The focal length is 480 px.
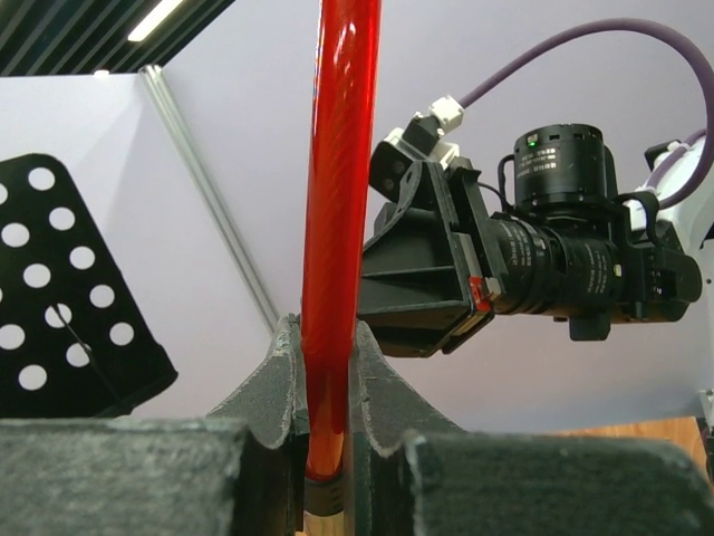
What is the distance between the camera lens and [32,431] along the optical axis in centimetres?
3.4

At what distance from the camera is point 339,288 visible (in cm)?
10.2

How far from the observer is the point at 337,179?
9.7 centimetres

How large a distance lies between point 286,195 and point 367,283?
758 mm

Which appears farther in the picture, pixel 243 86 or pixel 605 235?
pixel 243 86

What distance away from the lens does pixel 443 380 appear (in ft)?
3.16

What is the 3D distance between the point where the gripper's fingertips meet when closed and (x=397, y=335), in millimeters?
108

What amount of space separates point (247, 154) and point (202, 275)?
0.26 meters

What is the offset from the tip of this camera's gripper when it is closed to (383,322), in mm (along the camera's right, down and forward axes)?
(21, 7, 86)

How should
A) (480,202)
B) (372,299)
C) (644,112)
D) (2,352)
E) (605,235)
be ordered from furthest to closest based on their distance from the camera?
(644,112) > (2,352) > (605,235) > (480,202) > (372,299)

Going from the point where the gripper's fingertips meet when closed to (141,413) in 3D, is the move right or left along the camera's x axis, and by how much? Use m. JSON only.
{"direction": "left", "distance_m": 0.353}

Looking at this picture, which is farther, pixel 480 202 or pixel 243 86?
pixel 243 86

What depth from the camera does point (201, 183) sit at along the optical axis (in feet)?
3.35

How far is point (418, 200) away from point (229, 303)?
80.2 centimetres

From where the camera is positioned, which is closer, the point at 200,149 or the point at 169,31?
the point at 200,149

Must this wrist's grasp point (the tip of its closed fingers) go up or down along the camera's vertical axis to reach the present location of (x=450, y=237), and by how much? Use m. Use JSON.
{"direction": "up", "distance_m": 0.035}

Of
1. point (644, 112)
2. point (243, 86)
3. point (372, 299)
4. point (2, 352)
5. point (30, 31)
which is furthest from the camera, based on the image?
point (30, 31)

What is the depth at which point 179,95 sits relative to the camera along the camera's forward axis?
3.279 feet

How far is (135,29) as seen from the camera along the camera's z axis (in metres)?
2.89

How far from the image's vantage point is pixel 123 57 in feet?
10.11

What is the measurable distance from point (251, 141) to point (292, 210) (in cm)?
16.0

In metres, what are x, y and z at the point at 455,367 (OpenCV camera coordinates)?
(0.190, 0.193, 0.941)

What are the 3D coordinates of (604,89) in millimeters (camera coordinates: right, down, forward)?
(343, -247, 684)

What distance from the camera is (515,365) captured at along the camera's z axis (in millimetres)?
889

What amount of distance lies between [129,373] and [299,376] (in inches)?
17.20

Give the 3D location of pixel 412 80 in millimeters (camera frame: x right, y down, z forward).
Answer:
(89, -302, 787)

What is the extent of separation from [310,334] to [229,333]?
0.92 metres
